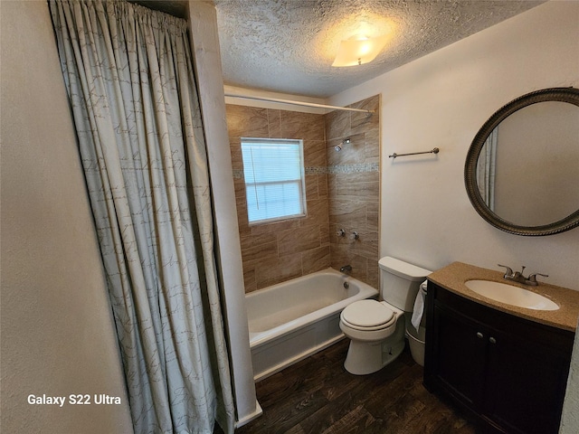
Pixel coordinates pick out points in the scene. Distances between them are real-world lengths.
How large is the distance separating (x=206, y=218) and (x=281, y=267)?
1.68m

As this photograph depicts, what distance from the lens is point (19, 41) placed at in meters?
0.70

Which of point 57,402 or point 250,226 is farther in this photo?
point 250,226

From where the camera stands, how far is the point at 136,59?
3.51 feet

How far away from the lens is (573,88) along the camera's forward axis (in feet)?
3.91

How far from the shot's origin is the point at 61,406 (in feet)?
2.02

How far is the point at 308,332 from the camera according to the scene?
2039 mm

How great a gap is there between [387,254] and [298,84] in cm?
191

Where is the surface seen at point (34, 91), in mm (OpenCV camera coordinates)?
(-814, -400, 737)

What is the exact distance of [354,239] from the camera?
2.66 m

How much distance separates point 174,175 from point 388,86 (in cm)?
198

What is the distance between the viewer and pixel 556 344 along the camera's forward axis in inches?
41.3

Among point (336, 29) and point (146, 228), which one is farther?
point (336, 29)

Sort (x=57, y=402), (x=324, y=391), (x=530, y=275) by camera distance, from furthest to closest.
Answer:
(x=324, y=391), (x=530, y=275), (x=57, y=402)

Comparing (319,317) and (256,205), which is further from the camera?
(256,205)

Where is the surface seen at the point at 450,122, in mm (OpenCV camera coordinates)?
(1192, -698, 1703)

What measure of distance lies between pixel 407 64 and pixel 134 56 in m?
1.96

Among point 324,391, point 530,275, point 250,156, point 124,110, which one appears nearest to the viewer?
point 124,110

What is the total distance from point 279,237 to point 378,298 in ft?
4.14

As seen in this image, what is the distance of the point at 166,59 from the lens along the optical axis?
44.8 inches

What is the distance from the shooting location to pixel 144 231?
1143 millimetres

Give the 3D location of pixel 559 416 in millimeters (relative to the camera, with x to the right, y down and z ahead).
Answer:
(1273, 941, 1088)

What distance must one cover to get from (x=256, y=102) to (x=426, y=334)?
98.1 inches
